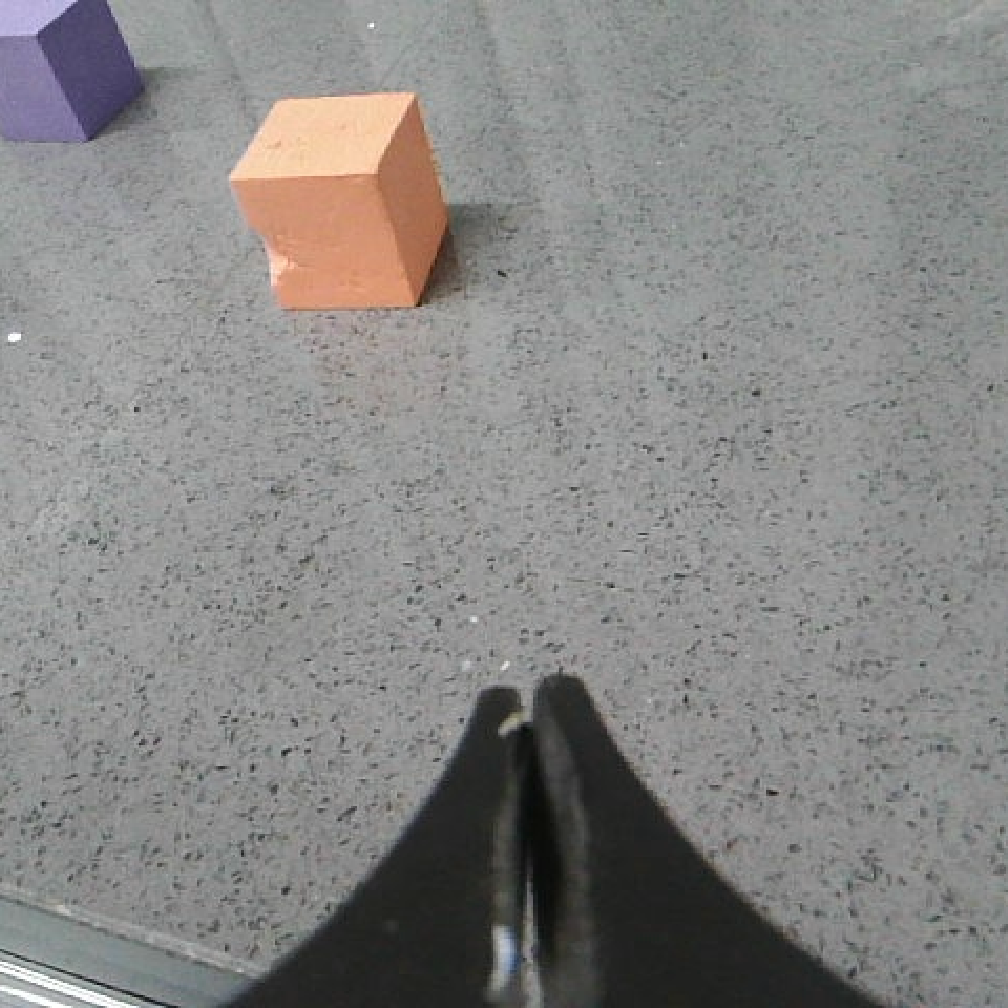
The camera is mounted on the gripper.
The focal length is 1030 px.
### Taking the orange cube located at (334, 183) as the fixed target, in which direction, right or left, must the purple cube located at (51, 68) travel within the frame?
right

### Is the orange cube located at (334, 183) narrow enough to fit in the gripper, which opens to 200 mm?
yes

